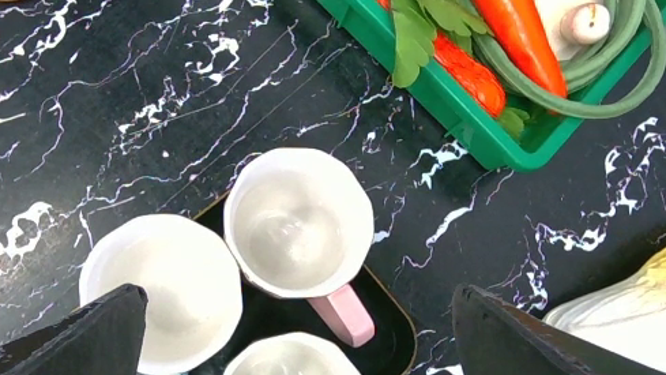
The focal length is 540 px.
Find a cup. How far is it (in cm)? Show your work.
Pixel: (298, 213)
Edge pixels: (229, 247), (369, 247)
Span in the image = 369 - 229 = 140 px
Physical span: about 7.6 cm
Distance = focal length * physical span / span in the image = 540 * 7.6 / 140 = 29.3 cm
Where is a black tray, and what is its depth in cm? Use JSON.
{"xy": [384, 359], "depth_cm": 39.9}
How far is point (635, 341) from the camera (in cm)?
36.6
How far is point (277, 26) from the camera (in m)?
0.435
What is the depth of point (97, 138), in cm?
39.6
